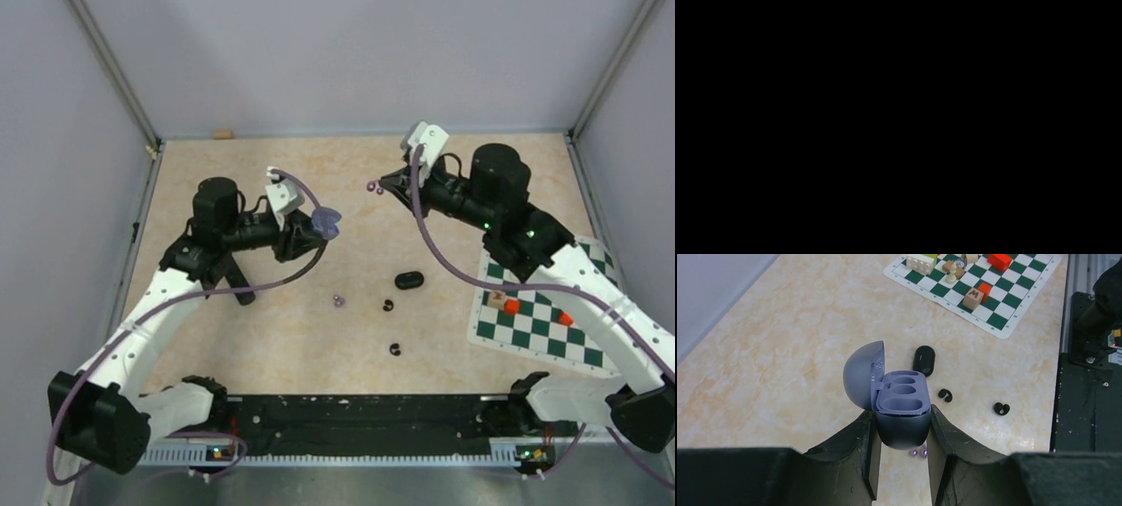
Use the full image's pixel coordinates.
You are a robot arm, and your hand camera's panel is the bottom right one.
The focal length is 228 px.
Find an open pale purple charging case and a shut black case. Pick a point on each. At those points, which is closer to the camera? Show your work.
Open pale purple charging case: pixel (899, 396), depth ≈ 11.3 cm
Shut black case: pixel (924, 360), depth ≈ 42.3 cm
Compare the depths: 11.3 < 42.3
Answer: open pale purple charging case
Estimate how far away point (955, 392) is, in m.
0.420
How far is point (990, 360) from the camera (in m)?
0.450
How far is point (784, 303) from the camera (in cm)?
51.4
